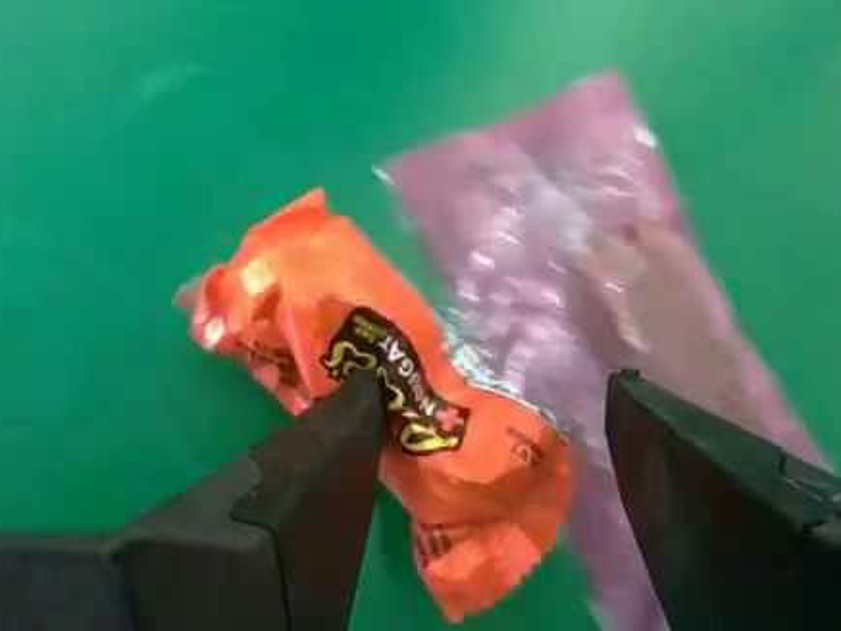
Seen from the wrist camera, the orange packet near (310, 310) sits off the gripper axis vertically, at 0.017 m up.
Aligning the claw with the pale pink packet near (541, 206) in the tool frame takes 0.013 m to the right and 0.024 m up.
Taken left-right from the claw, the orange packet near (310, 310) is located 0.031 m to the left.
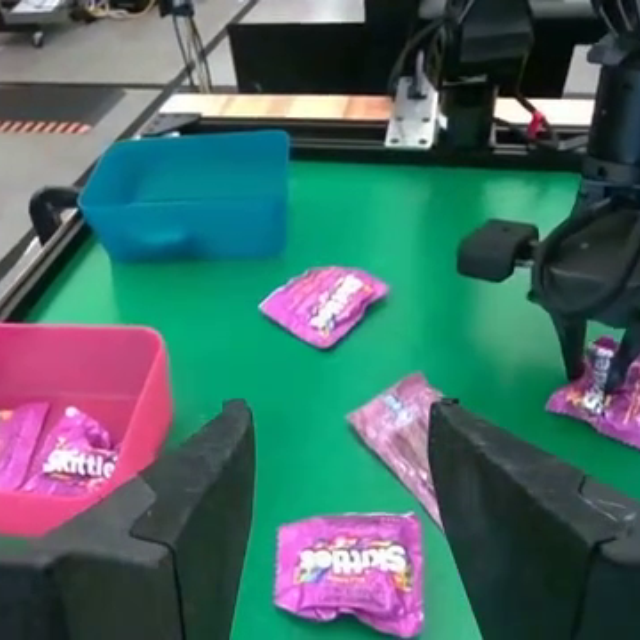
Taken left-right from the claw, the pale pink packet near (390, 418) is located 0.055 m to the right.
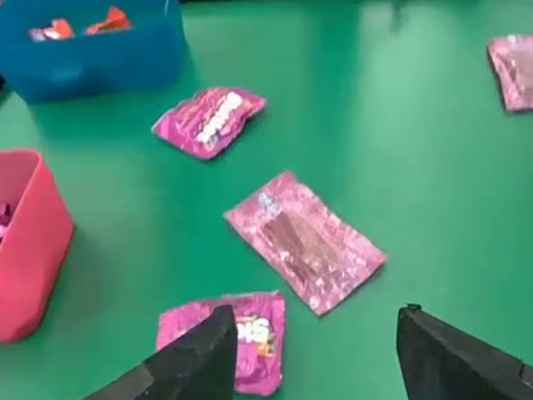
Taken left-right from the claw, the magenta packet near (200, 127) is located 0.080 m to the left.
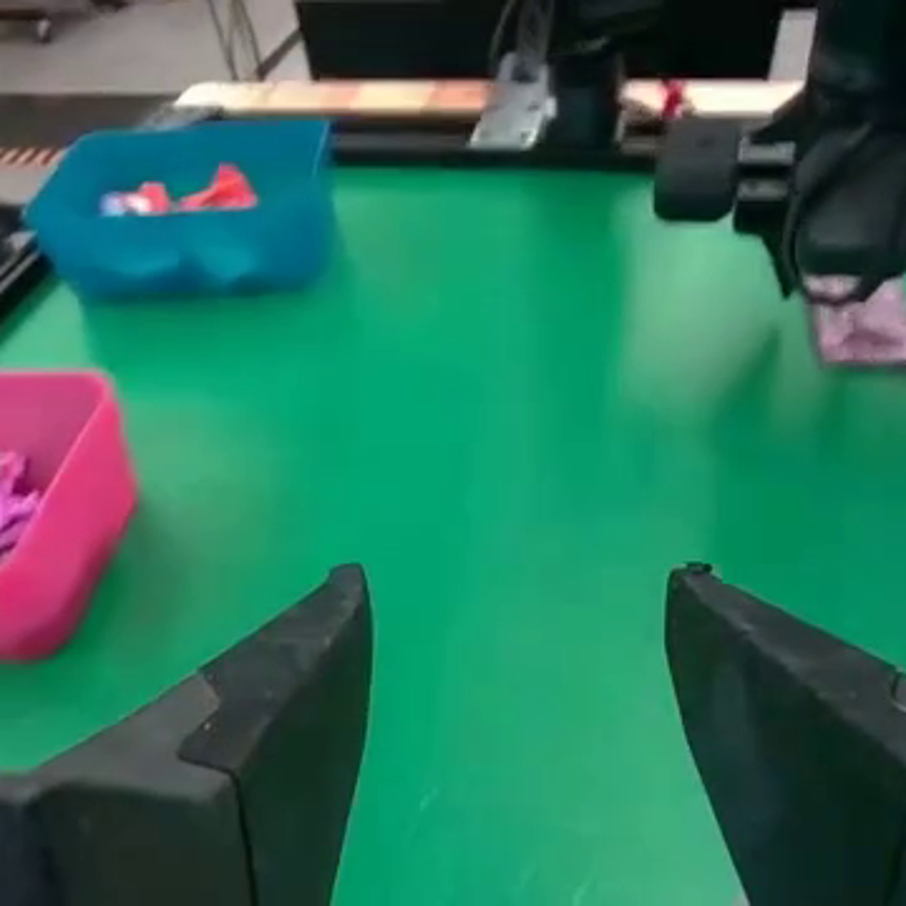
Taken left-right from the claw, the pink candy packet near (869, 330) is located 0.225 m to the right.
